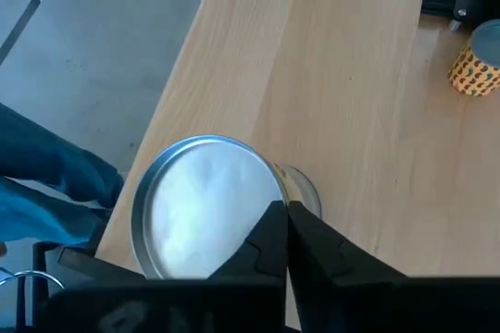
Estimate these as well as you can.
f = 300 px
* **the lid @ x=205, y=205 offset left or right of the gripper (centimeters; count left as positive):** 3
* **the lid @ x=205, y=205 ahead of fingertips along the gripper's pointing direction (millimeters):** 16
